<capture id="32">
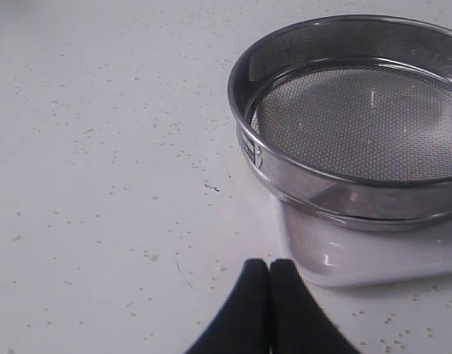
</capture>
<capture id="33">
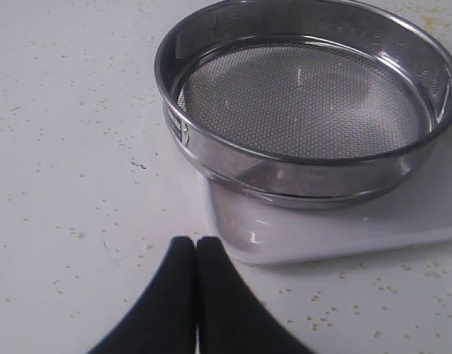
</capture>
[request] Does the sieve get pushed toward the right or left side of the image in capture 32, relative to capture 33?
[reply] Right
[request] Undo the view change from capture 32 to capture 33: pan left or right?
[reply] Left
